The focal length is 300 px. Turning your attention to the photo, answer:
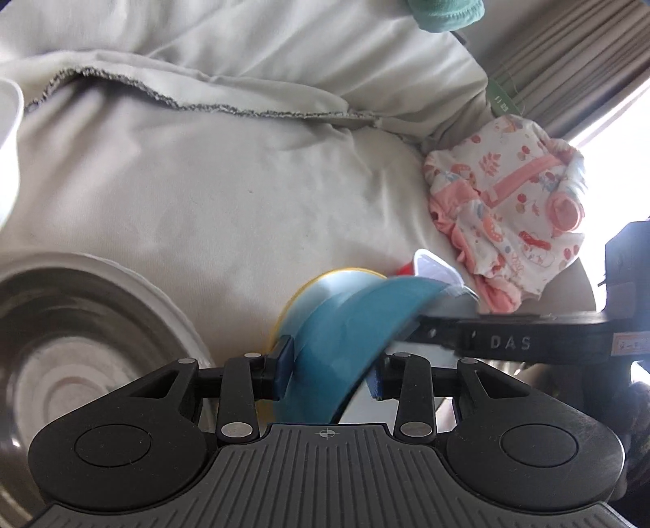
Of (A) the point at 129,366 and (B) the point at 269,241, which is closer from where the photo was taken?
(A) the point at 129,366

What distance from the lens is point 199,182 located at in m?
0.26

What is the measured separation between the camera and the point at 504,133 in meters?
0.53

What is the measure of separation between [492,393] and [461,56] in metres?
0.69

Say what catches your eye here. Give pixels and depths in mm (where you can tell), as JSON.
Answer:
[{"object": "steel bowl", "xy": [61, 345]}, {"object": "yellow-rimmed plate", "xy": [325, 284]}, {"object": "pink patterned cloth", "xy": [512, 203], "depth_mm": 531}]

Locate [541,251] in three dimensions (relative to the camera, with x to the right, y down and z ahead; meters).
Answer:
(0.426, -0.030, 0.489)

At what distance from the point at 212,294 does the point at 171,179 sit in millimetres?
113

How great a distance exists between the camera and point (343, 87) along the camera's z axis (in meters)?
0.46

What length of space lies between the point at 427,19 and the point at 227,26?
296 mm

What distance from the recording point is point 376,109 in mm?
547

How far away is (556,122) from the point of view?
63.5cm

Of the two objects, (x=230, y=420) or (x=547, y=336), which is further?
(x=547, y=336)

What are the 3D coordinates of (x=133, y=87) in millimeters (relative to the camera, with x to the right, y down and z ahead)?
(-213, -201, 245)

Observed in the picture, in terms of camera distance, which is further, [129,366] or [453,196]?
[453,196]

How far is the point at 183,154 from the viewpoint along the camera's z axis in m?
0.26

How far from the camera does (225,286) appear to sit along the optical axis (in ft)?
0.74

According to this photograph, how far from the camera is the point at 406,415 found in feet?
0.22

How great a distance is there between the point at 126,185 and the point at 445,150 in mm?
625
